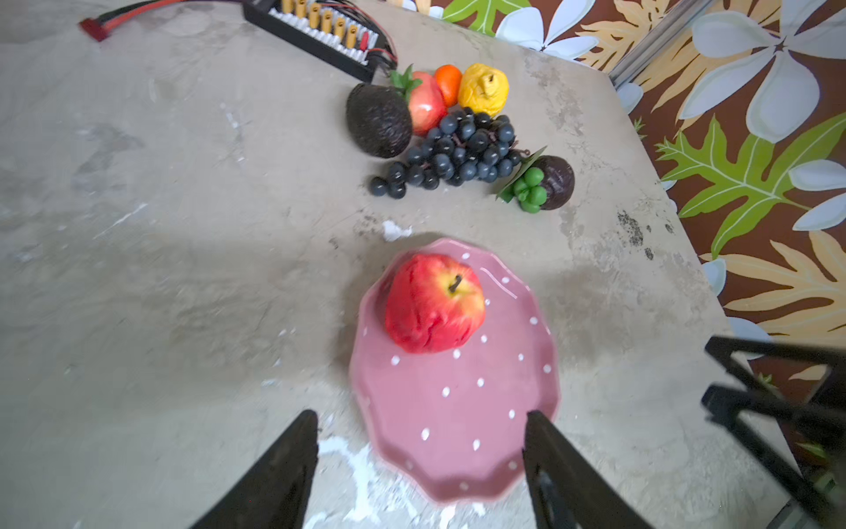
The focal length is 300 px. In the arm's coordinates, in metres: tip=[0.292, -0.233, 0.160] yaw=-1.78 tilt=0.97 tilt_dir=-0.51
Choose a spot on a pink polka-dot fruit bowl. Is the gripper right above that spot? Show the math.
Pink polka-dot fruit bowl: pixel (444, 404)
Spot straight below the gripper: (341, 419)
Gap right in the picture ≈ 0.080 m
Gap up in the picture ≈ 0.009 m
Picture right, in the arm's axes = (cos(yaw), sin(yaw)) = (cos(-1.78), sin(-1.78)) = (-0.208, -0.978)
Picture up, in the arm's axes = (-sin(yaw), cos(yaw)) = (0.978, -0.208)
Move = gap right × picture right + gap up × picture up = 0.080 × (-0.208, -0.978) + 0.009 × (0.978, -0.208) = (-0.008, -0.080) m
New position = tip + move = (0.292, -0.233) + (-0.008, -0.080) = (0.284, -0.313) m
Distance to move = √((-0.008)² + (-0.080)²) = 0.080 m
Lined up (within 0.02 m)? 0.080 ≥ 0.02, so no
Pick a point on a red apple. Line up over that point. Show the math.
Red apple: pixel (436, 296)
Spot straight below the gripper: (341, 419)
Gap right in the picture ≈ 0.041 m
Gap up in the picture ≈ 0.068 m
Picture right, in the arm's axes = (cos(yaw), sin(yaw)) = (cos(-1.78), sin(-1.78)) = (-0.208, -0.978)
Picture up, in the arm's axes = (-sin(yaw), cos(yaw)) = (0.978, -0.208)
Move = gap right × picture right + gap up × picture up = 0.041 × (-0.208, -0.978) + 0.068 × (0.978, -0.208) = (0.058, -0.054) m
New position = tip + move = (0.292, -0.233) + (0.058, -0.054) = (0.350, -0.287) m
Distance to move = √(0.058² + (-0.054)²) = 0.079 m
Already lined up (within 0.02 m)? 0.079 ≥ 0.02, so no
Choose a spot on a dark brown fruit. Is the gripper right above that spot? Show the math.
Dark brown fruit: pixel (559, 179)
Spot straight below the gripper: (341, 419)
Gap right in the picture ≈ 0.208 m
Gap up in the picture ≈ 0.225 m
Picture right, in the arm's axes = (cos(yaw), sin(yaw)) = (cos(-1.78), sin(-1.78)) = (-0.208, -0.978)
Picture up, in the arm's axes = (-sin(yaw), cos(yaw)) = (0.978, -0.208)
Move = gap right × picture right + gap up × picture up = 0.208 × (-0.208, -0.978) + 0.225 × (0.978, -0.208) = (0.177, -0.250) m
New position = tip + move = (0.292, -0.233) + (0.177, -0.250) = (0.469, -0.483) m
Distance to move = √(0.177² + (-0.250)²) = 0.306 m
Lined up (within 0.02 m)? 0.306 ≥ 0.02, so no
